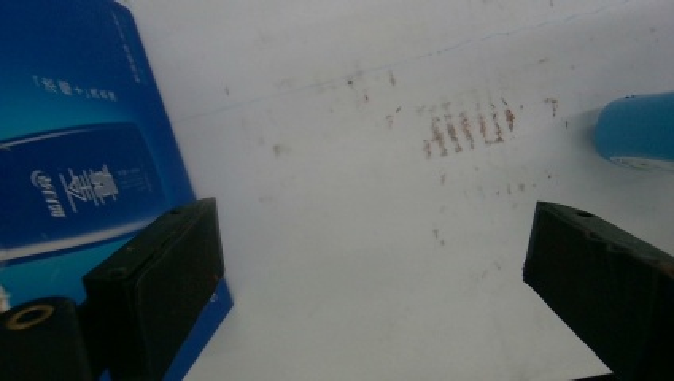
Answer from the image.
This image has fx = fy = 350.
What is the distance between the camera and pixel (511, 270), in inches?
11.2 inches
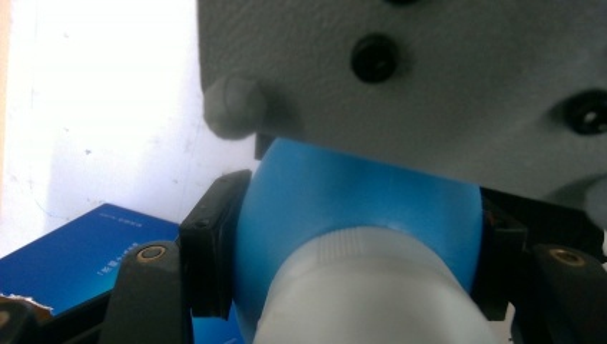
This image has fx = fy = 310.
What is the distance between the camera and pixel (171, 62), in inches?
12.6 inches
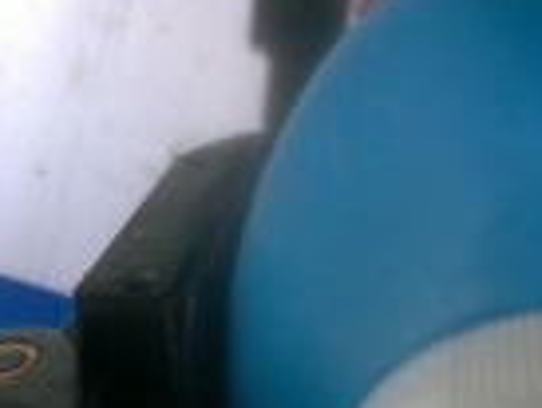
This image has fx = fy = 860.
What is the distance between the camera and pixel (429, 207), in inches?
2.7 inches
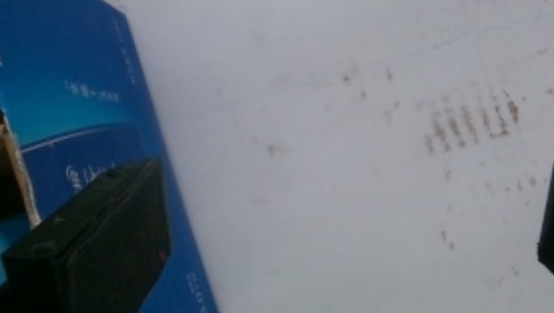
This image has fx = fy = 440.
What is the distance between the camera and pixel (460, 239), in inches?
12.5 inches
